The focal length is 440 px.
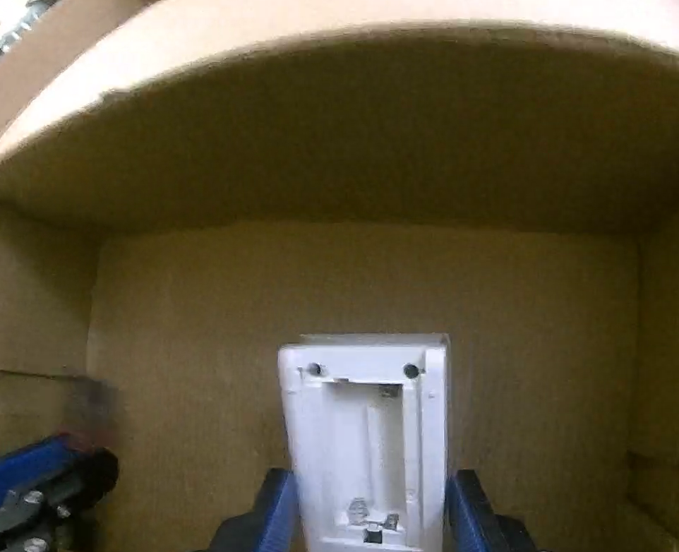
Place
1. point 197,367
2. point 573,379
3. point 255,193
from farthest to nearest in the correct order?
point 197,367 > point 255,193 > point 573,379

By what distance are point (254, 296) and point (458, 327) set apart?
8.8 cm

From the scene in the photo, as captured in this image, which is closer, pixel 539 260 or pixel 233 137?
pixel 233 137

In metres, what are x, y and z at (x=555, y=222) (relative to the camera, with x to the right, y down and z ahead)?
(0.075, -0.022, 0.140)

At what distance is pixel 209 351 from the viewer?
7.46 inches

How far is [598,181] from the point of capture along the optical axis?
106mm

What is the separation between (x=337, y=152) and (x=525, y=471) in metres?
0.12

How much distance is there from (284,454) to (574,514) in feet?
0.38

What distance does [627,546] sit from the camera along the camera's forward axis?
100 mm

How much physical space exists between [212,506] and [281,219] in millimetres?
130

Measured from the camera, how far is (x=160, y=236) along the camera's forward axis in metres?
0.22

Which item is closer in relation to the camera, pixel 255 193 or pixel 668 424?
pixel 668 424

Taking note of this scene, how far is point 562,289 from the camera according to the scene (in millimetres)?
146

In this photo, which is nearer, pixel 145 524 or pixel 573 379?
pixel 573 379

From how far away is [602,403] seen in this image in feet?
0.43

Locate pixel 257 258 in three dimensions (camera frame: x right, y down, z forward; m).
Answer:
(-0.036, -0.009, 0.192)

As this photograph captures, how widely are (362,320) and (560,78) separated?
117 millimetres

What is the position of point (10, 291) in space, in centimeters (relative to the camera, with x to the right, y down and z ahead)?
(-16.5, -0.3, 17.3)

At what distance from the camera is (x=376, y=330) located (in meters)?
0.17

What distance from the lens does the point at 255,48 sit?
85 mm

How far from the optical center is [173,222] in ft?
0.64

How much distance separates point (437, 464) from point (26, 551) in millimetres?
118

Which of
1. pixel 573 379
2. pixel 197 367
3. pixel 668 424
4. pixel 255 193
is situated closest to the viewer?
pixel 668 424
